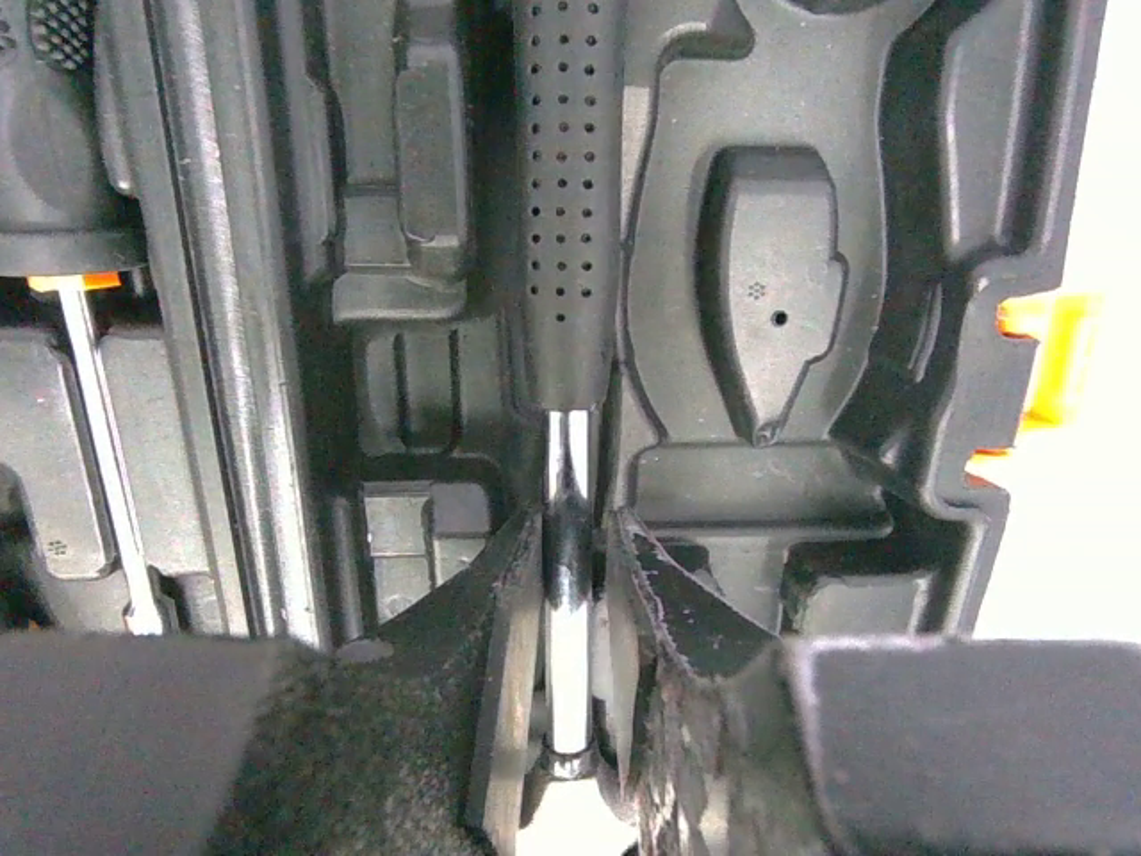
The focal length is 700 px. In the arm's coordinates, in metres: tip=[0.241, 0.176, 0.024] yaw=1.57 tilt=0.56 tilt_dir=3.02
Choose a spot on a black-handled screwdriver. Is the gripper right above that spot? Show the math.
Black-handled screwdriver: pixel (68, 230)
Going straight down, the gripper lands at: (573, 523)
Gap right in the image ≈ -0.084 m
Gap up in the image ≈ 0.061 m
Image right, in the arm's axes = (cos(yaw), sin(yaw)) = (cos(1.57), sin(1.57)) = (0.001, 1.000)
Image up, in the arm's axes = (-sin(yaw), cos(yaw)) = (-1.000, 0.001)
Move = gap right × image right + gap up × image up = -0.084 × (0.001, 1.000) + 0.061 × (-1.000, 0.001) = (-0.061, -0.084) m
Target = tip + move = (0.241, 0.176) + (-0.061, -0.084) = (0.180, 0.092) m
Distance to move = √((-0.061)² + (-0.084)²) = 0.104 m
Lined up (within 0.02 m)? 0.104 ≥ 0.02, so no
